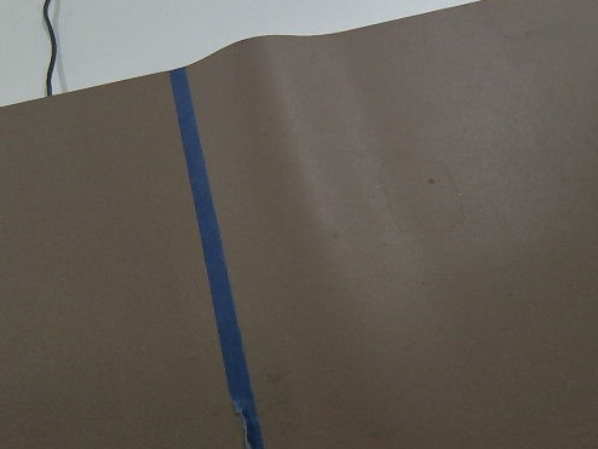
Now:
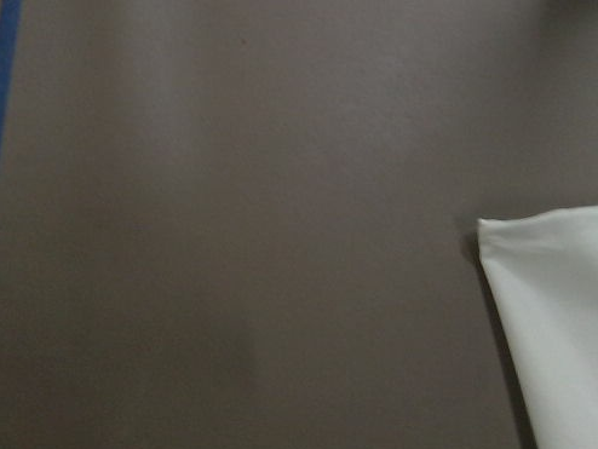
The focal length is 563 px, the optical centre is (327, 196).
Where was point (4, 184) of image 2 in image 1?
[265, 410]
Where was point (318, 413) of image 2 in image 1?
out of view
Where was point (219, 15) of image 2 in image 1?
[399, 159]
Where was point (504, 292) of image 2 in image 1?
out of view
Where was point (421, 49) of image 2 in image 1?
out of view
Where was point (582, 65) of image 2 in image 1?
out of view
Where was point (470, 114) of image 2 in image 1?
out of view
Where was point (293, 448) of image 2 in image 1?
out of view
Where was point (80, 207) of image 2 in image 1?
[344, 416]
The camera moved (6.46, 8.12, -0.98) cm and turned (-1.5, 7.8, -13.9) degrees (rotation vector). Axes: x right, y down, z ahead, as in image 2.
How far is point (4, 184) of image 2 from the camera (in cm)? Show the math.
Same point in image 1: (265, 410)
Lens distortion: small
Without the rotation = (265, 410) rotated by (1.5, -7.8, 13.9) degrees = (138, 369)
Disparity in y = 369 − 184 = 185 px
Pixels from centre = 369 − 196 = 173 px
Depth = (focal length × move down − pixels from centre × move ahead) / disparity = (563 × 8.12 − 173 × (-0.98)) / 185 = (4571.56 − (-169.54)) / 185 = 4741.1 / 185 = 25.6 cm
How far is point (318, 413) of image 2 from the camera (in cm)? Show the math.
Same point in image 1: out of view, so can't triangulate
Depth by eye ≈ 24.4 cm
